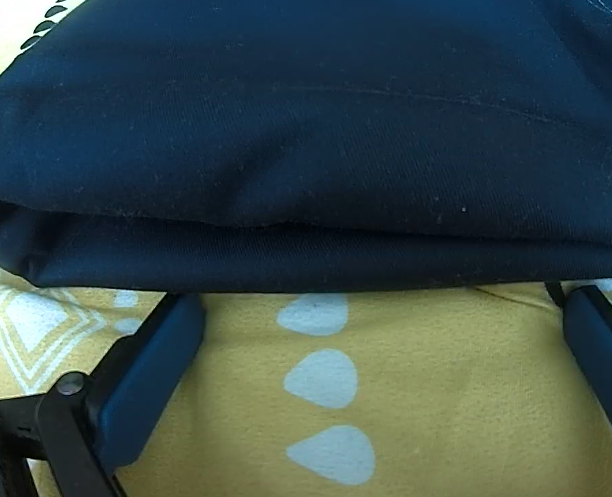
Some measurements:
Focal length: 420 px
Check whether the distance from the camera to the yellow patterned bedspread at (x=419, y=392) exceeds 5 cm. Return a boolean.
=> true
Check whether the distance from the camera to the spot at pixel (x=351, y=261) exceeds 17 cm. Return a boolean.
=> false
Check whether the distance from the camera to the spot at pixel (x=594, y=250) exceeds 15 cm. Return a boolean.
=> false
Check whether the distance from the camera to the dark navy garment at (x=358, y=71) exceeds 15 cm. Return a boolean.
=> false
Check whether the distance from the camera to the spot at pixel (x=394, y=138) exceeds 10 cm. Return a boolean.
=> false
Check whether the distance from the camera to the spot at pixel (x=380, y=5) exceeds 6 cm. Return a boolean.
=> true
